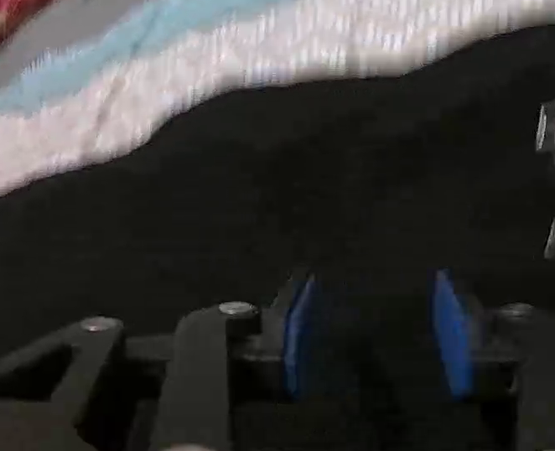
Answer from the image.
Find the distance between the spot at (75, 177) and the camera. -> 14.5 inches
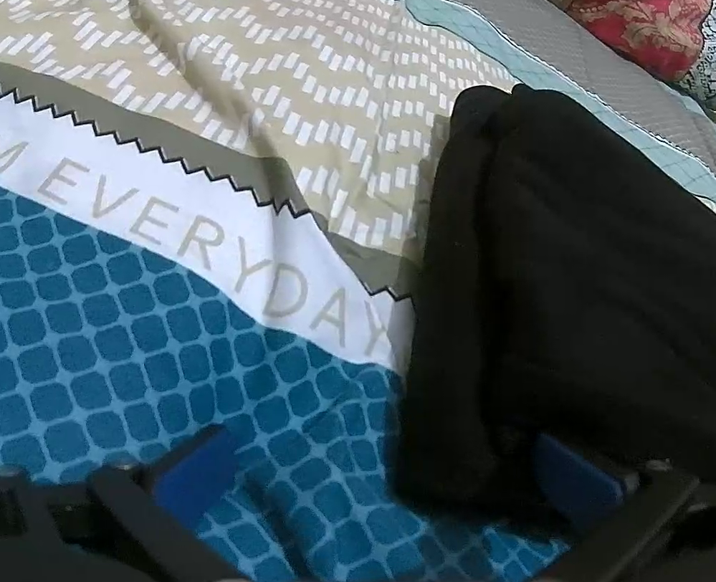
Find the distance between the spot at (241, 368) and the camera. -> 6.0 inches
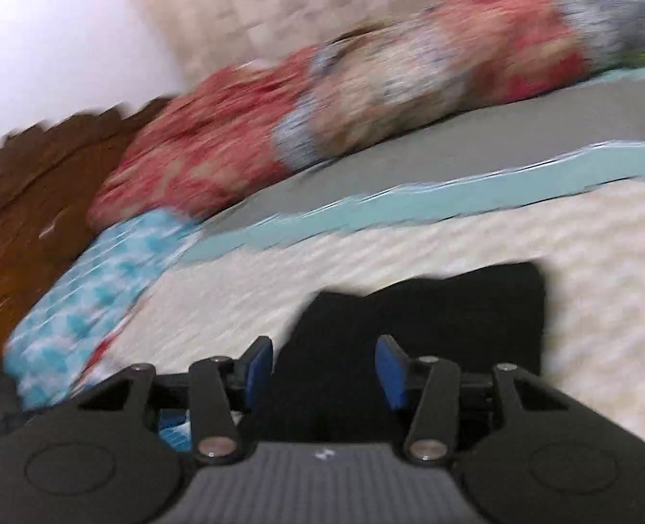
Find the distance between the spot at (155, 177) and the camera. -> 37.7 inches
